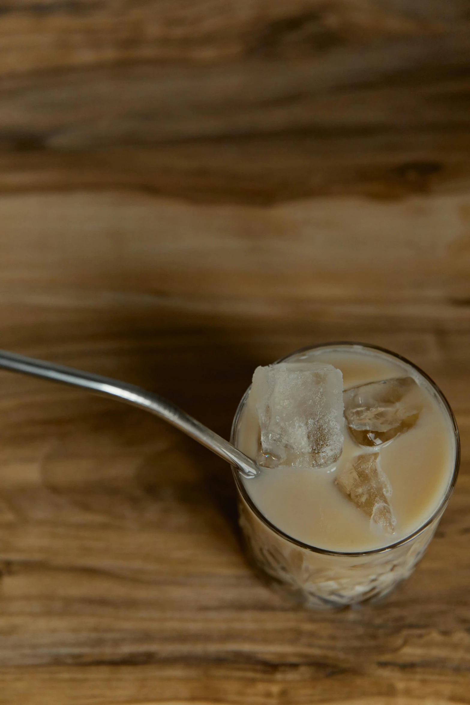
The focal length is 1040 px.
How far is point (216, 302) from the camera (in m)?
0.483
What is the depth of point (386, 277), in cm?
48.3
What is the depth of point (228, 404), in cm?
45.7
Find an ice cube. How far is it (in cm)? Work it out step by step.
Pixel: (299, 414)
Endpoints: (294, 362), (303, 466)
Apparent size = sqrt((303 - 294)**2 + (466 - 362)**2) = 104 px
Real size ~ 3.8 cm
Depth = focal length * real size / apparent size = 1040 * 3.8 / 104 = 38.0 cm
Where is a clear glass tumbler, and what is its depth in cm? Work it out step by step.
Pixel: (323, 565)
Endpoints: (275, 588), (456, 431)
Apparent size = sqrt((456 - 275)**2 + (588 - 431)**2) = 240 px
Real size ~ 9.1 cm
Depth = focal length * real size / apparent size = 1040 * 9.1 / 240 = 39.4 cm
